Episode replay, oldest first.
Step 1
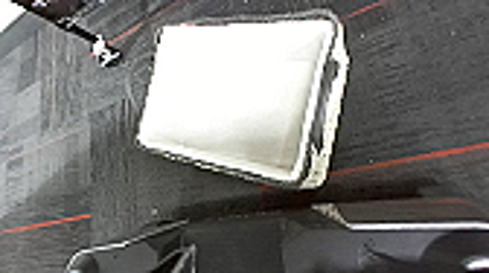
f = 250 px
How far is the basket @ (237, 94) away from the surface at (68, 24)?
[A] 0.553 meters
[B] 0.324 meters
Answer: [A] 0.553 meters
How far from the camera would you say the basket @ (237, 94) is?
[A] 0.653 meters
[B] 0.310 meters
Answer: [A] 0.653 meters
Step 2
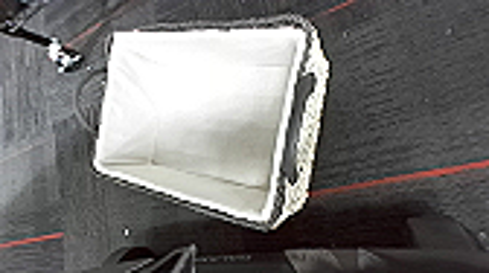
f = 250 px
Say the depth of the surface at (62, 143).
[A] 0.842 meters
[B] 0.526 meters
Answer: [A] 0.842 meters
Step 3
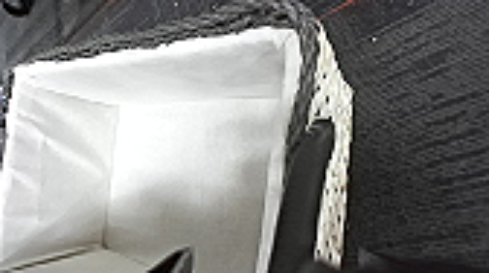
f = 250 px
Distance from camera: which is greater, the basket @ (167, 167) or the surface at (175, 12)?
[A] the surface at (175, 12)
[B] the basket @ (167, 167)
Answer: [A] the surface at (175, 12)
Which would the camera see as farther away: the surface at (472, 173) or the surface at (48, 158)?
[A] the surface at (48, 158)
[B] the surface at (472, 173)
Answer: [A] the surface at (48, 158)
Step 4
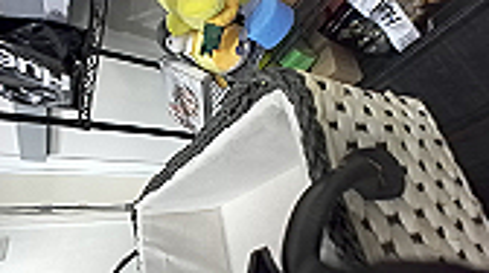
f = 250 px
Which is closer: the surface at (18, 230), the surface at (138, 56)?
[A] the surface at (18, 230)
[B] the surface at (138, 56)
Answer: [B] the surface at (138, 56)
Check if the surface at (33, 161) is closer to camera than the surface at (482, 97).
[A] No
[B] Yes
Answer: [A] No
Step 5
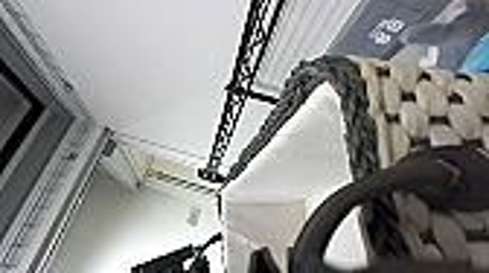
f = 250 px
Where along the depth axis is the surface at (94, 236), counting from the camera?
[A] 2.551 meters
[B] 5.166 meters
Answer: [A] 2.551 meters
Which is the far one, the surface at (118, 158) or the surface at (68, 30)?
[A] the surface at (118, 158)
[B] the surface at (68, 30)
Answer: [A] the surface at (118, 158)
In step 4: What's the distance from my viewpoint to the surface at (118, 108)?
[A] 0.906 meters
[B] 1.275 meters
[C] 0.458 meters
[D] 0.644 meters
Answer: [B] 1.275 meters
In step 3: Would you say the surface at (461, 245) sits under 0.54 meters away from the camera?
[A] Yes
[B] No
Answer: [A] Yes
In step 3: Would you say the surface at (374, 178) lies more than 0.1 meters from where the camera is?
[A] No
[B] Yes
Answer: [B] Yes
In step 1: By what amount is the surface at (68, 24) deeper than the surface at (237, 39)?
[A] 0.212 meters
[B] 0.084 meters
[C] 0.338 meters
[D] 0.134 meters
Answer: [A] 0.212 meters
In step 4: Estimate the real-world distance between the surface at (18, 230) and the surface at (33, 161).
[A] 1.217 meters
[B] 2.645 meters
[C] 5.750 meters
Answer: [A] 1.217 meters
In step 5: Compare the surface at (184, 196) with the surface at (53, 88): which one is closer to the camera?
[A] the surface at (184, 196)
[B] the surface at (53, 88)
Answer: [B] the surface at (53, 88)
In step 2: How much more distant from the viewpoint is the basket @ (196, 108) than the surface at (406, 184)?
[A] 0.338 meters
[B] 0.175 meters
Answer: [B] 0.175 meters
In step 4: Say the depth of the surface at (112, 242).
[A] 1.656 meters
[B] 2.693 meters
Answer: [B] 2.693 meters
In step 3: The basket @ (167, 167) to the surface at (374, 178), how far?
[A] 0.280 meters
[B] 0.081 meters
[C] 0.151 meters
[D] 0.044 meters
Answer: [A] 0.280 meters
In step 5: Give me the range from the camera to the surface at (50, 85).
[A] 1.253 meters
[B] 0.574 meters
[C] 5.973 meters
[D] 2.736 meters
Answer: [A] 1.253 meters
